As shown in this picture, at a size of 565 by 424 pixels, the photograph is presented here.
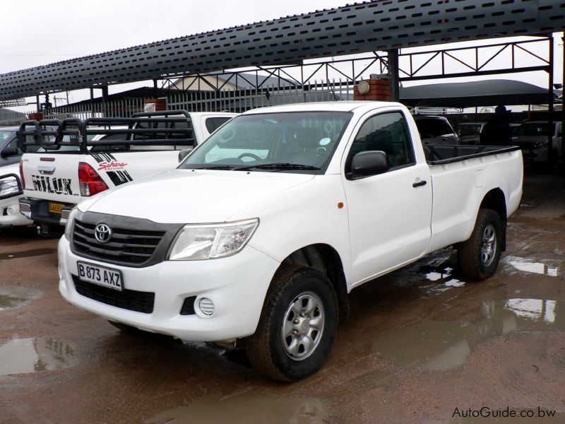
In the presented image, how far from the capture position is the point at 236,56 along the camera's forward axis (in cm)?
1515

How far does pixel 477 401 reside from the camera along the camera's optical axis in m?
3.58

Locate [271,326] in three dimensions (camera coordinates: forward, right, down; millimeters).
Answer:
(3584, -66, 690)

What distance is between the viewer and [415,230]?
493 cm

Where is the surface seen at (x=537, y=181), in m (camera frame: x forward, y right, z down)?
(16.20, 6.97, -0.84)

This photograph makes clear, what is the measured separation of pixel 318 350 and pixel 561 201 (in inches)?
396

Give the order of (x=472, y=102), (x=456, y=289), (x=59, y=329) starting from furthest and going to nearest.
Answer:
(x=472, y=102) > (x=456, y=289) > (x=59, y=329)

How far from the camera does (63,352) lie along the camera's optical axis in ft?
14.7

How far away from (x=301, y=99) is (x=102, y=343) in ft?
34.0

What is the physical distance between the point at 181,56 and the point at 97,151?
10.4 meters

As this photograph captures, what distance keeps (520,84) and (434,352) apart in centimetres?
1728

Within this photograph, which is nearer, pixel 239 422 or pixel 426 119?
pixel 239 422

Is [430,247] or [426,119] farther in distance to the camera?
[426,119]

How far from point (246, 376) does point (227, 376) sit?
0.43ft

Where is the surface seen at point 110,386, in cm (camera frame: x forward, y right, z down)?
(389, -113, 114)

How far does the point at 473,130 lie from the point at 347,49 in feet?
43.1

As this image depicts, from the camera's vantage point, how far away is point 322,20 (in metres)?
13.4

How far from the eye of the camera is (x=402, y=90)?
2056 cm

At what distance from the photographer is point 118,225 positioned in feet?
12.1

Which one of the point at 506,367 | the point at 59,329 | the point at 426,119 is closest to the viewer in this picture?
the point at 506,367

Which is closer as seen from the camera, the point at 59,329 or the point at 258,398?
the point at 258,398

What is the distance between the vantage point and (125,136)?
9.00m

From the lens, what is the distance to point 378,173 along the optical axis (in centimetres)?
456
